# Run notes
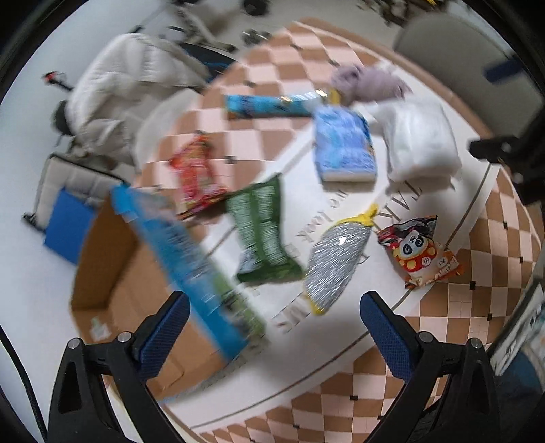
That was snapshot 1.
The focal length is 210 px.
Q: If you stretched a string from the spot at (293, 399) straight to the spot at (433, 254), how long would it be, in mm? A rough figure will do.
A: 248
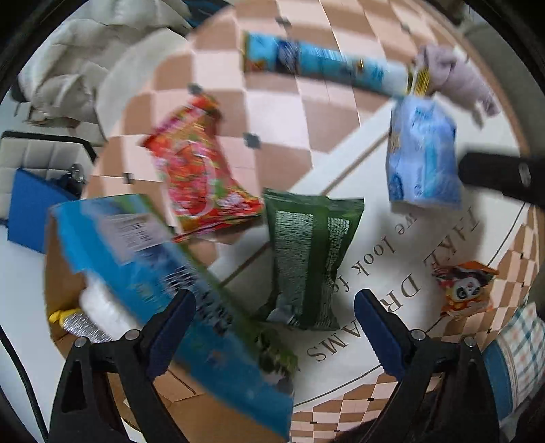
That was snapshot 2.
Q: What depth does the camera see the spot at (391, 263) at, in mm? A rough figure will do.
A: 174
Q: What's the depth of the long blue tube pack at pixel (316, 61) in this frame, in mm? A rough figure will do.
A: 138
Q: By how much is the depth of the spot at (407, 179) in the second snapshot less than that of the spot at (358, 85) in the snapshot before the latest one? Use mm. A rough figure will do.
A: 60
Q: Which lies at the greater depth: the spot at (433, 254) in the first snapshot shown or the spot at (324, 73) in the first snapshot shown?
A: spot at (324, 73) in the first snapshot shown
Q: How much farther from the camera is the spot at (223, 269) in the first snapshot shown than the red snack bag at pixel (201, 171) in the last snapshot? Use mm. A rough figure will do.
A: 91
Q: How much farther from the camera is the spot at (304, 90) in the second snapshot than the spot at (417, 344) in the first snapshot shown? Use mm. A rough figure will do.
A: 99
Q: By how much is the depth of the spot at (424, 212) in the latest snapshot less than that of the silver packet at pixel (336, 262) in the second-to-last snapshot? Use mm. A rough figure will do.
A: 48
